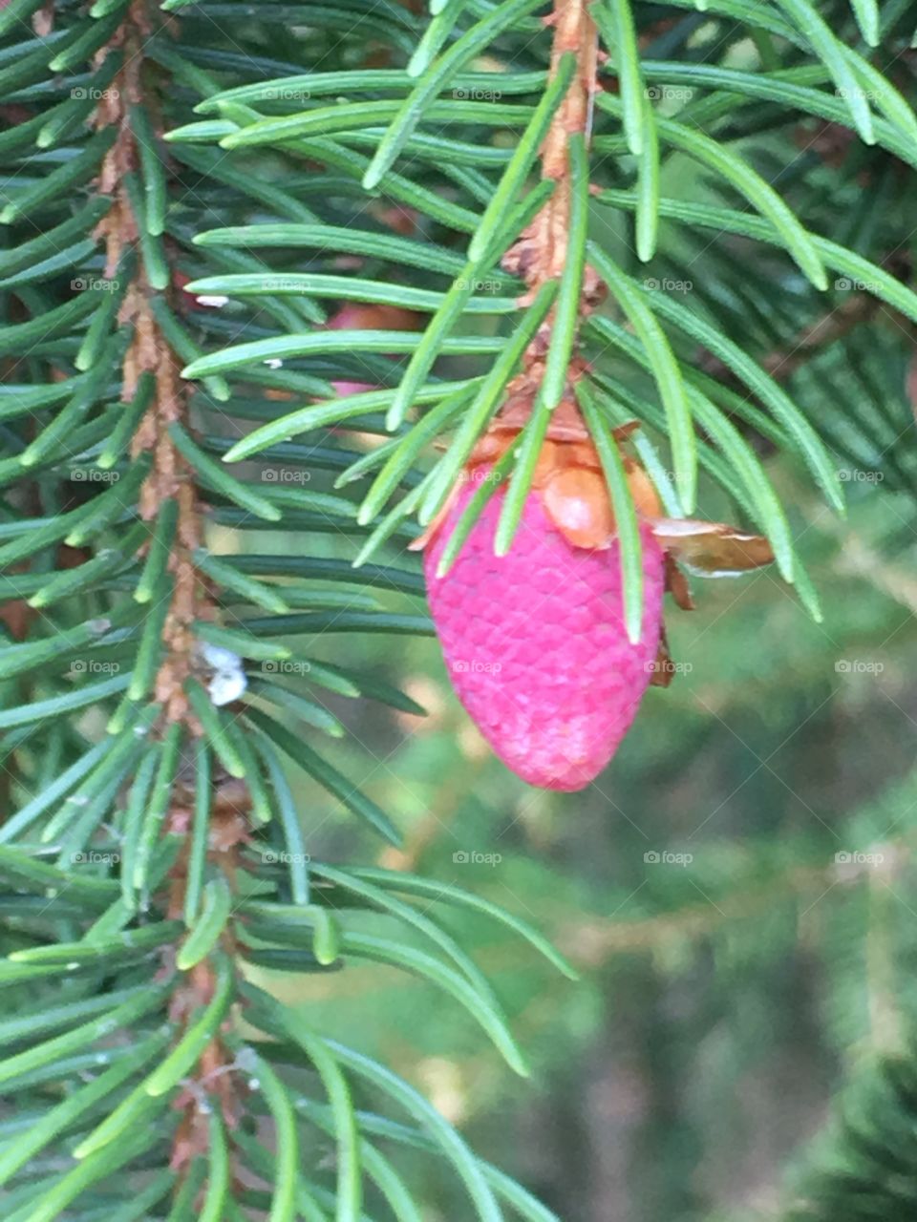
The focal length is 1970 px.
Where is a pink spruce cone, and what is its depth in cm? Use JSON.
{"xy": [544, 642], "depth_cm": 10.8}
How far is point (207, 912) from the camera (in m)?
0.117
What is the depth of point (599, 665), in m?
0.109
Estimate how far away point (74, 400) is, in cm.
12.3
